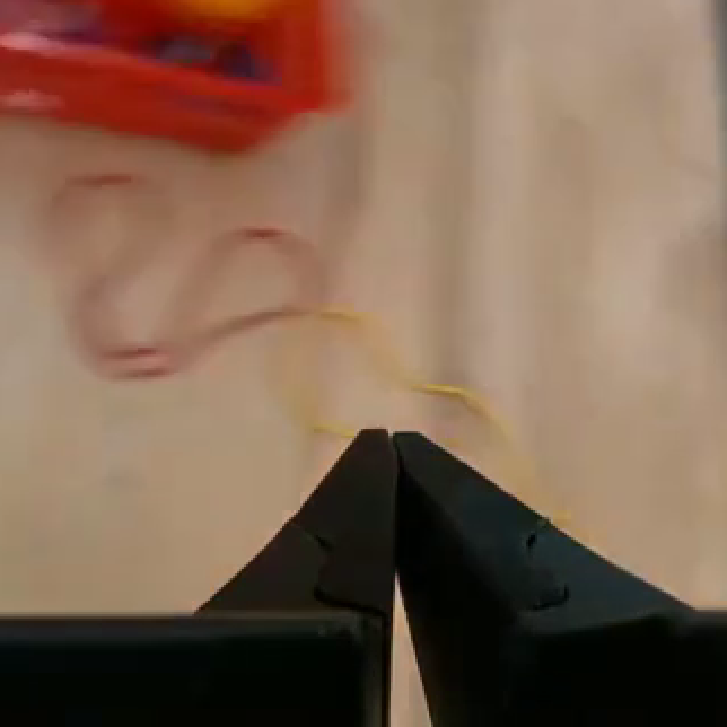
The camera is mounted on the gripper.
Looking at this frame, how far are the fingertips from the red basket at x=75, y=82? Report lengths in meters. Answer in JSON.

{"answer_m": 0.180}

